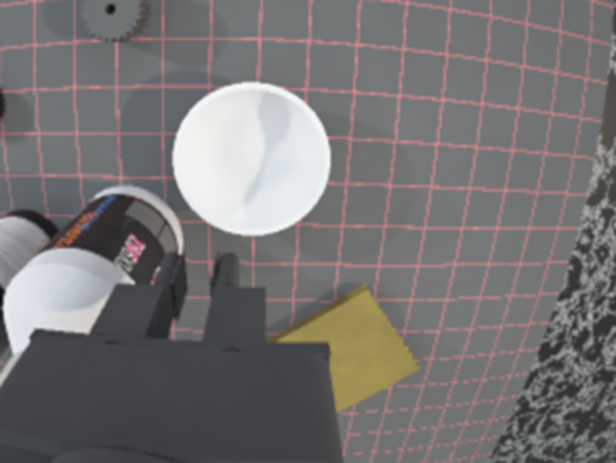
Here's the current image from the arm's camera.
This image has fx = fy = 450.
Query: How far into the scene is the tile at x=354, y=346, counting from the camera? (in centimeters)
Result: Around 31.0 centimeters.
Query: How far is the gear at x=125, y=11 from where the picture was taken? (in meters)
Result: Around 0.198 meters.
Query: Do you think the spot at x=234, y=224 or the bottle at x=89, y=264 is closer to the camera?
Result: The bottle at x=89, y=264.
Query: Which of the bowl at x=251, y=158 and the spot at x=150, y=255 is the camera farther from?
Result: The bowl at x=251, y=158.
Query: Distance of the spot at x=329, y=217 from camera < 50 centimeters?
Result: Yes.
